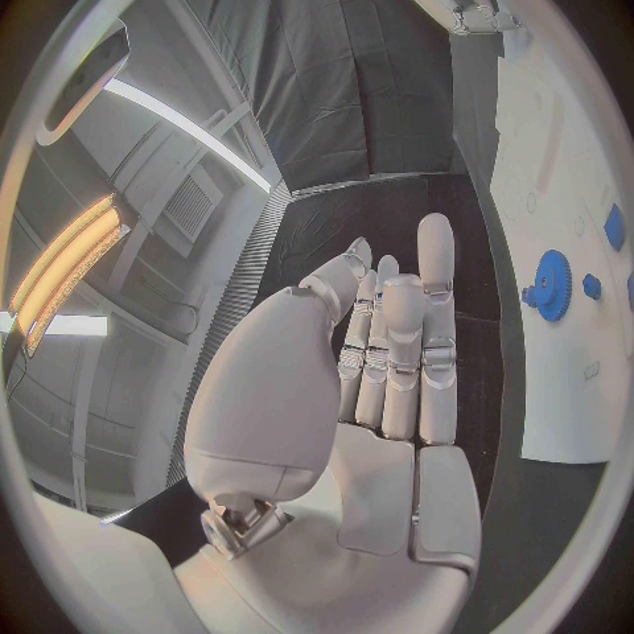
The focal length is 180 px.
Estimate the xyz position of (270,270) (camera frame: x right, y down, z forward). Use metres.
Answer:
(-0.347, -0.272, 1.207)

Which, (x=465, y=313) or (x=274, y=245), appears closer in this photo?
(x=465, y=313)

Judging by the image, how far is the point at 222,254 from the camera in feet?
5.140

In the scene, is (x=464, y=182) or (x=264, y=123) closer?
(x=464, y=182)

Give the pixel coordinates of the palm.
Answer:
(383,435)

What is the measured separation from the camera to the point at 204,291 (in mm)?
1426

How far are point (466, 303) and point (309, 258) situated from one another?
34.63 inches

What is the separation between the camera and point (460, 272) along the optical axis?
698mm

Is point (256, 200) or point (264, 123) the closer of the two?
point (264, 123)

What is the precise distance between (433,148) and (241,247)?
5.516ft

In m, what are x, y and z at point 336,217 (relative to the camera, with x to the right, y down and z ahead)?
(0.109, -0.549, 1.138)

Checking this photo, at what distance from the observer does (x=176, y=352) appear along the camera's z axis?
4.113 feet

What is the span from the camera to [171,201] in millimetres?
1229

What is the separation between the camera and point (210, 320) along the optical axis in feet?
4.300

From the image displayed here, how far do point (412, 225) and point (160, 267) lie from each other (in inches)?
79.87

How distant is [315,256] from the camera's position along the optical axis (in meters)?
1.075

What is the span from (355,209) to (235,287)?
1.001 meters

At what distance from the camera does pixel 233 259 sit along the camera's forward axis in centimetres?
152.0
